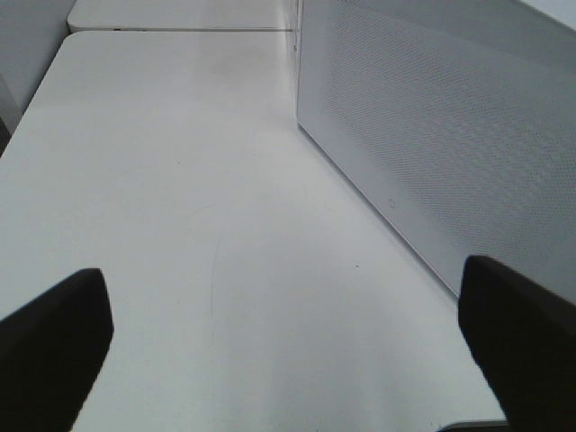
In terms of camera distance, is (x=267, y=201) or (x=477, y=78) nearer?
(x=477, y=78)

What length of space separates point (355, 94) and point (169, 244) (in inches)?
8.93

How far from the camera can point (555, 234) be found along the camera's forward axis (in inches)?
10.88

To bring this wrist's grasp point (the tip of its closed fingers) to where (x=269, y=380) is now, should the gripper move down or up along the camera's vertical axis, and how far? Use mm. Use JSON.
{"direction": "down", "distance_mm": 111}

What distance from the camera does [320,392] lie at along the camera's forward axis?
0.34m

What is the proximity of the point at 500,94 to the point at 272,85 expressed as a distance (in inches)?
14.55

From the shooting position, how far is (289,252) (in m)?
0.42

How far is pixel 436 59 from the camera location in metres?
0.31

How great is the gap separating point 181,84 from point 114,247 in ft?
0.88

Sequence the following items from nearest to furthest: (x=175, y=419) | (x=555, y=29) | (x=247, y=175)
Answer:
1. (x=555, y=29)
2. (x=175, y=419)
3. (x=247, y=175)

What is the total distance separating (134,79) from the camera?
608 mm

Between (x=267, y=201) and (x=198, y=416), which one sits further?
(x=267, y=201)

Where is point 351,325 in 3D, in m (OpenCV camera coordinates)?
(0.055, 0.109, 0.377)

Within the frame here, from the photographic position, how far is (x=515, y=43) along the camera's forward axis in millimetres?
256

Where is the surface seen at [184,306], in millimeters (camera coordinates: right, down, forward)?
(-89, 96, 387)

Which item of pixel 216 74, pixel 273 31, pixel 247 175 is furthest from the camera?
pixel 273 31

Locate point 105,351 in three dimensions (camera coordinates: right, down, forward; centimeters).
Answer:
(-4.8, 4.1, 11.9)

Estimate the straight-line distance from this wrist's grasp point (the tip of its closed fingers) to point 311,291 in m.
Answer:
0.28

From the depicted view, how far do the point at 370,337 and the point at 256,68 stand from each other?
0.41 meters

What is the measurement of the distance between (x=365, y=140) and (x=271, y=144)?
136 millimetres

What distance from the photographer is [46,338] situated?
3.62 inches

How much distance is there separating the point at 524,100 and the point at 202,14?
58.9cm

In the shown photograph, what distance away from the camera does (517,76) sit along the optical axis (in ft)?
0.86

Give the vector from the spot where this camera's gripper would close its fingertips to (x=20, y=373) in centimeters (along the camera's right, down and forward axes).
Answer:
(-4.9, 0.1, -3.8)

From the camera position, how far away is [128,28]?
0.69m

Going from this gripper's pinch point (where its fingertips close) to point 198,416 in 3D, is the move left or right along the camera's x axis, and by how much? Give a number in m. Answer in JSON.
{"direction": "left", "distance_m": 0.064}

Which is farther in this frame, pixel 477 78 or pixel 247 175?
pixel 247 175
